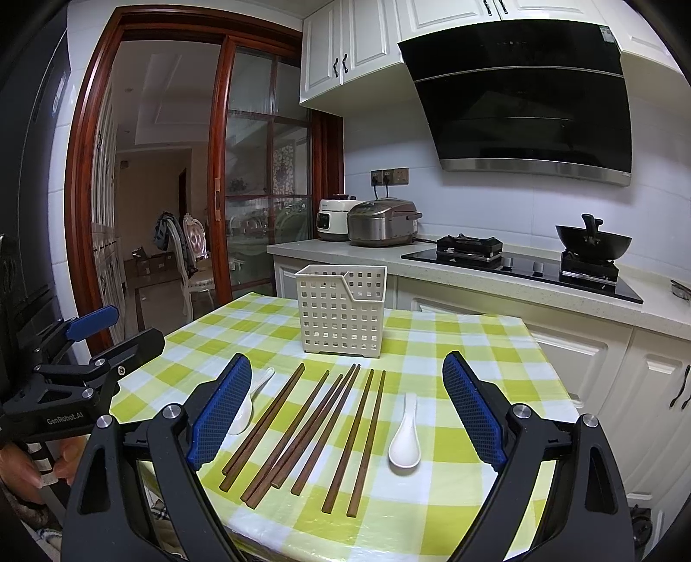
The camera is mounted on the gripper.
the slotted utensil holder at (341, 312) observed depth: 44.1 centimetres
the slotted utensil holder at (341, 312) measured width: 14.5 centimetres
